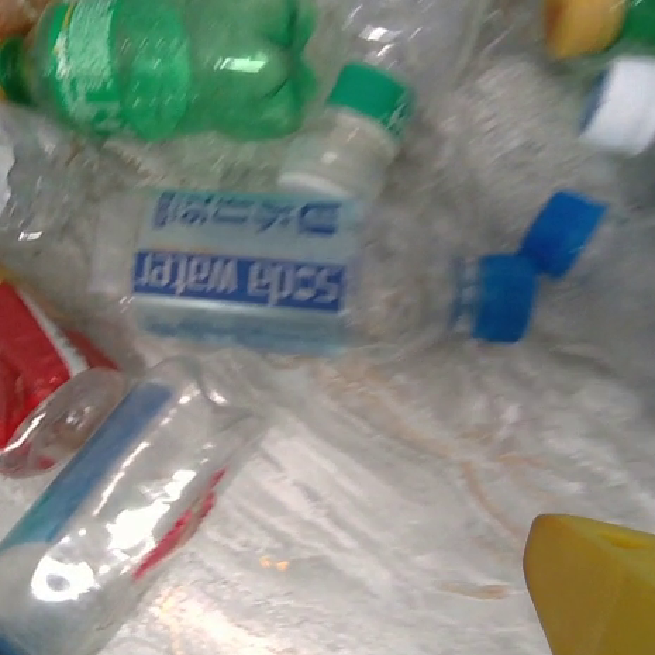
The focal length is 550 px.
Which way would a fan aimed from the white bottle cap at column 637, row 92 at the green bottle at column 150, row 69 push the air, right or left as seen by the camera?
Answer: left
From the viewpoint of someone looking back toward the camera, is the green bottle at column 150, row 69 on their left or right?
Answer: right
